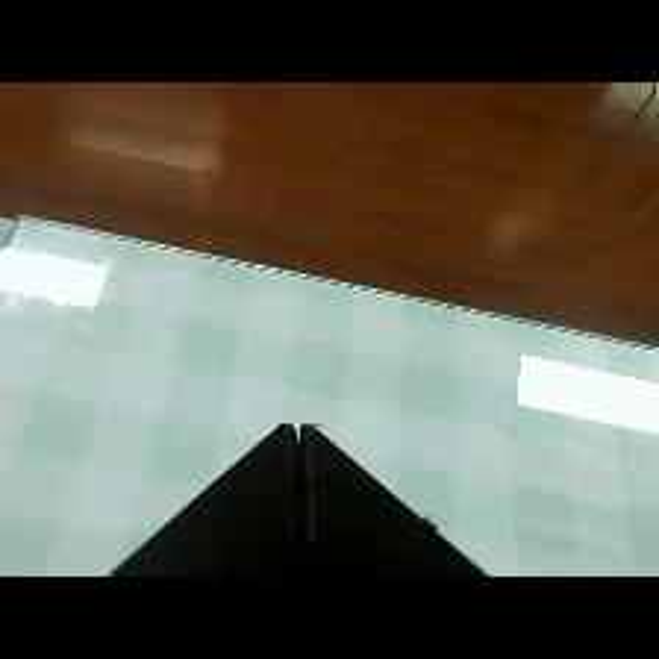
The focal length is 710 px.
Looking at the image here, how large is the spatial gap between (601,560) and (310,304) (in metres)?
0.26

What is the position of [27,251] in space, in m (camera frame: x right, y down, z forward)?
(-0.199, -0.064, 0.505)

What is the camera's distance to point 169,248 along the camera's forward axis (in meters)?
0.53

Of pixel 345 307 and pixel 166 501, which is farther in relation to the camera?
pixel 345 307

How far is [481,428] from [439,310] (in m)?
0.10

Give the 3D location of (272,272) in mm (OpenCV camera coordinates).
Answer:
(-26, -52, 535)

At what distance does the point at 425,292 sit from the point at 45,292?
0.28m

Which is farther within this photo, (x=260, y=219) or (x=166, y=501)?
(x=260, y=219)

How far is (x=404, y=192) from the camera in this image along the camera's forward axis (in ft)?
2.00

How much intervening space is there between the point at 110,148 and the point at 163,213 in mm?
84

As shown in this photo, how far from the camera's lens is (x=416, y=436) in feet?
1.54

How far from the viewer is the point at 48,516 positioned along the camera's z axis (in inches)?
15.63

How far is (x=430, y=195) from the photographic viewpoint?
0.61 metres

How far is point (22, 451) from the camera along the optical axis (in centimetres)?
41.5

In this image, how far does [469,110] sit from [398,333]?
0.30 metres

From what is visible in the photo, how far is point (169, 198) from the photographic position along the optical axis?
0.56m

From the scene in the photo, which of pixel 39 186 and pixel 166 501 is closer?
pixel 166 501

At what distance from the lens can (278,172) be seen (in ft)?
1.96

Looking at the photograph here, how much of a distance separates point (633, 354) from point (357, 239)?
0.23 meters

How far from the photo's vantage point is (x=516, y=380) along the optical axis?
1.679ft

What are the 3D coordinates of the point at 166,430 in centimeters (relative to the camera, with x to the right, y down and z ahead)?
(-8.8, 5.6, 44.0)
